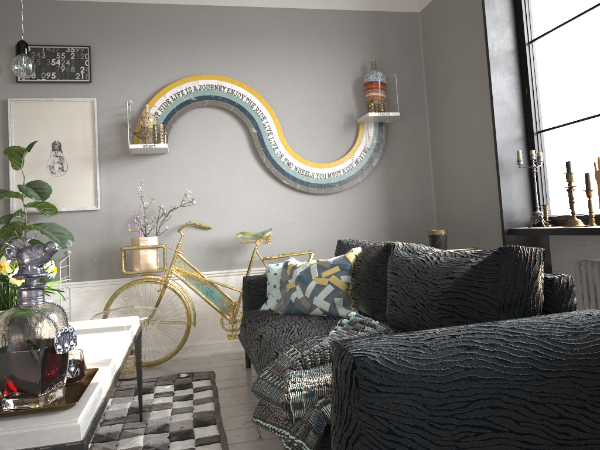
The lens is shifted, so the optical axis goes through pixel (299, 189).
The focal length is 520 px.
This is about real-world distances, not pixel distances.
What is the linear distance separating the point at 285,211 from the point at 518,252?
248 cm

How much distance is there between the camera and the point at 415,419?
122 centimetres

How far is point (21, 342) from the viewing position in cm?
117

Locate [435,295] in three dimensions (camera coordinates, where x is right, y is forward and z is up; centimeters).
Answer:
(48, 183, -38)

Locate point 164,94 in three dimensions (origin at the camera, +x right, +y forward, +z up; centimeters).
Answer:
(-100, 382, 70)

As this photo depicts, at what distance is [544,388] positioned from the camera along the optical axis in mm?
1305

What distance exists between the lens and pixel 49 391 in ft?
3.95

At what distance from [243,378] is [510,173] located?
211 cm

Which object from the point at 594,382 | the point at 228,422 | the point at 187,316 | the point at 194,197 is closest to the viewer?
the point at 594,382

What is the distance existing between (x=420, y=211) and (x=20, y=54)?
3.18m

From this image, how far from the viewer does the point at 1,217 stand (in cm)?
327

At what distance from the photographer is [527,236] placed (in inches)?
131

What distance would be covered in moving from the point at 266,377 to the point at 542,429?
3.13 feet

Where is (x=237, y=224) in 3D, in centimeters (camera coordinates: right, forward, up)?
(-47, 390, -26)

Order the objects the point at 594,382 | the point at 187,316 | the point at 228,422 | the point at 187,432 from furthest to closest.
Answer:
1. the point at 187,316
2. the point at 228,422
3. the point at 187,432
4. the point at 594,382

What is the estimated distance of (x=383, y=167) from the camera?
4.19 m

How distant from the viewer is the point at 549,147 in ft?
11.2

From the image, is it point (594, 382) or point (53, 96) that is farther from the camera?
point (53, 96)

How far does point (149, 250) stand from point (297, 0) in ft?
7.42

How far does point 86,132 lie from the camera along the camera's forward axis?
370 centimetres

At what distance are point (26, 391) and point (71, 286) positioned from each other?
263 centimetres

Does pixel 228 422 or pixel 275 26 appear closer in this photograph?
pixel 228 422

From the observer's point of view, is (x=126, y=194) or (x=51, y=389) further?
(x=126, y=194)
